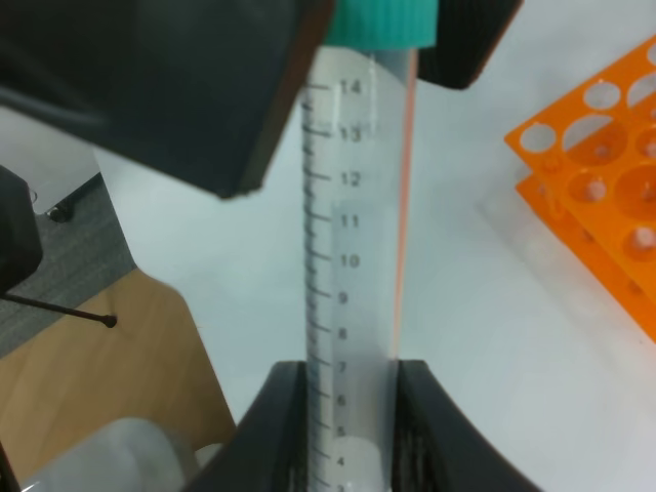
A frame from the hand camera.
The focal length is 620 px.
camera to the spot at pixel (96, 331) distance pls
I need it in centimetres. ~131.1cm
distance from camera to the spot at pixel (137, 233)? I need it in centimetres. ~45.8cm
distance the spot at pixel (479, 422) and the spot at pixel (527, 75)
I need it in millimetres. ~218mm
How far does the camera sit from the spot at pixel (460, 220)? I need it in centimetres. ~36.8cm
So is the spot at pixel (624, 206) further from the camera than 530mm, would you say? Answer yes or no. no
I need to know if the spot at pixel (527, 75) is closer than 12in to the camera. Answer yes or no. no
